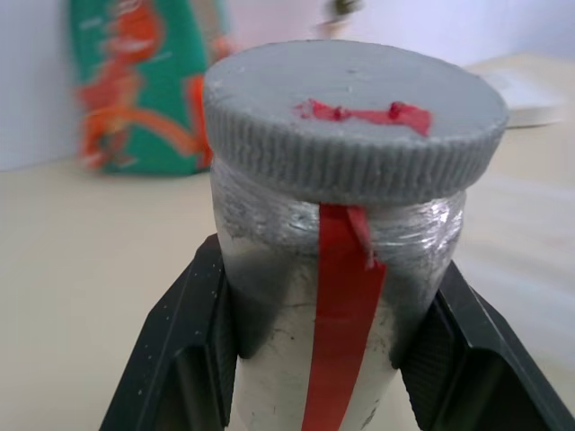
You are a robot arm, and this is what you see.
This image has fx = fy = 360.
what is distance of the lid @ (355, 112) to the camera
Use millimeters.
54 mm.
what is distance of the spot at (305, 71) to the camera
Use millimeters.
63 mm.
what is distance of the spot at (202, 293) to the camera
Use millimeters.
65 mm.
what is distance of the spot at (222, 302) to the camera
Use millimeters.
65 mm.
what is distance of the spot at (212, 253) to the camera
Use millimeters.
73 mm.
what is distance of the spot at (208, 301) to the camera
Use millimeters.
63 mm.
